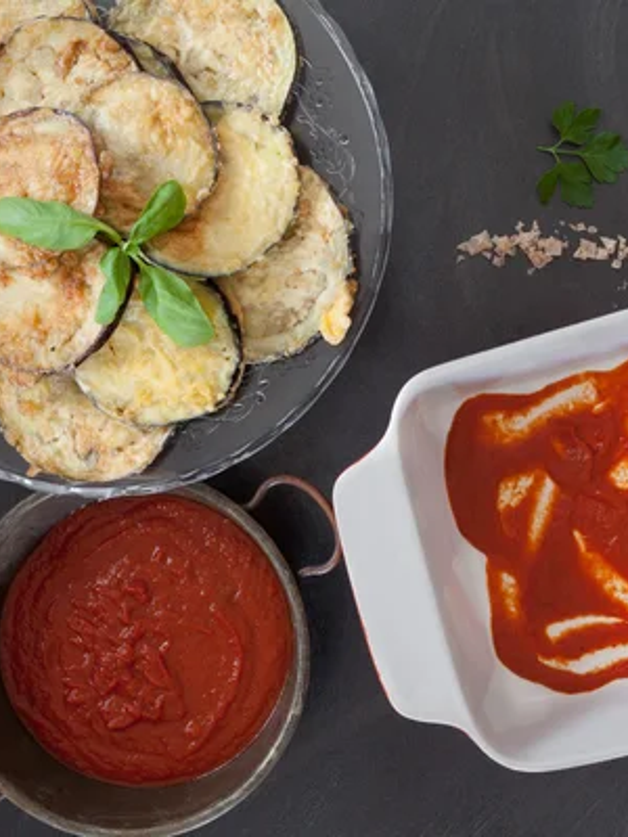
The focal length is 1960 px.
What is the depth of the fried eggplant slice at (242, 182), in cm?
92.6
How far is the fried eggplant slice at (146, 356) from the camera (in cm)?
93.0
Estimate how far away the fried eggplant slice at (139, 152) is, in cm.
90.4
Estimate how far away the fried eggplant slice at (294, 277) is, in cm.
95.2
